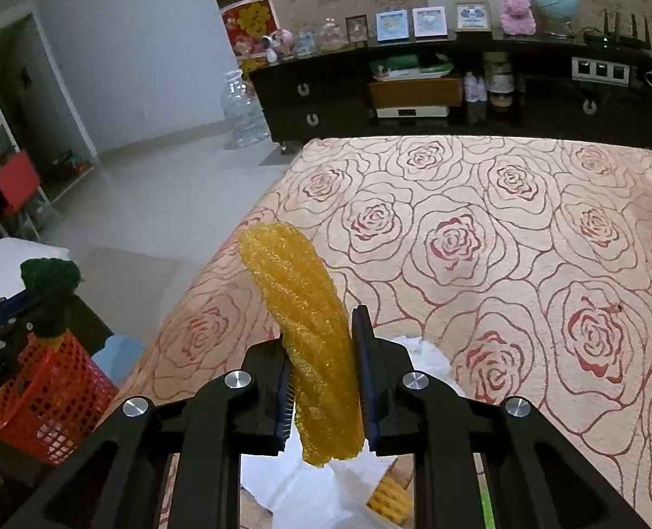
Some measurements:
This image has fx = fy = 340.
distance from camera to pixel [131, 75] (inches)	79.6
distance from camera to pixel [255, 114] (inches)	67.6
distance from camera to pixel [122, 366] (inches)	18.0
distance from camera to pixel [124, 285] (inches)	45.0
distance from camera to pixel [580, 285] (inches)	9.2
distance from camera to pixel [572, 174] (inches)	13.1
